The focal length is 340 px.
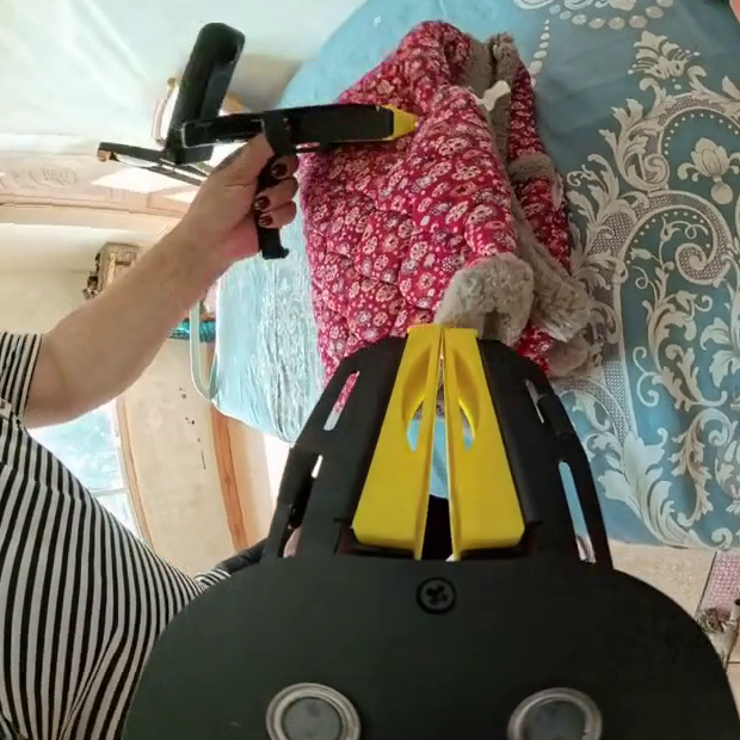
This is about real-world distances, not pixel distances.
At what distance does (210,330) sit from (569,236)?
273.9 cm

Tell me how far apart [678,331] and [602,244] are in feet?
0.33

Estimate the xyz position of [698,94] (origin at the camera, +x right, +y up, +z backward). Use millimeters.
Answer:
(269, 235, -123)

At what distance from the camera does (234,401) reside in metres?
1.06

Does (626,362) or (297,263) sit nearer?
(626,362)

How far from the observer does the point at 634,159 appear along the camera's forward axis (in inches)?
7.49

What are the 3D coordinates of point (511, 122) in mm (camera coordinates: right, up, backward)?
(126, 238, -244)

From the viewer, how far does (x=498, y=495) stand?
0.215 ft

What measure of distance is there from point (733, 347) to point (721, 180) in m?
0.14

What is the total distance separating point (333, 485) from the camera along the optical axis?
7.2cm

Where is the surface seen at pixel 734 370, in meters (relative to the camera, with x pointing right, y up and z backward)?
(0.270, -0.009, -0.151)

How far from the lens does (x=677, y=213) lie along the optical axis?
17.2 cm

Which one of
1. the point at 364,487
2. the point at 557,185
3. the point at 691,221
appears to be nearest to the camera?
the point at 364,487

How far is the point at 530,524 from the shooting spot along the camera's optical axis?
59 mm

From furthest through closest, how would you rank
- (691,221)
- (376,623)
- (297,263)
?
(297,263) → (691,221) → (376,623)

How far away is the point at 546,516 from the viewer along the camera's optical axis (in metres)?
0.06

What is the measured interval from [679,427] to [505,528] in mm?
247

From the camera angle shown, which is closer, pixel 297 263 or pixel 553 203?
pixel 553 203

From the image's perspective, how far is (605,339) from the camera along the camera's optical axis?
0.24 m

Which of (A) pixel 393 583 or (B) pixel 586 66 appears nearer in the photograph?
(A) pixel 393 583

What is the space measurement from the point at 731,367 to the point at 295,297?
712mm

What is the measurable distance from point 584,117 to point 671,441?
1.021ft

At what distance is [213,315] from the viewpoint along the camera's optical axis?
95.38 inches
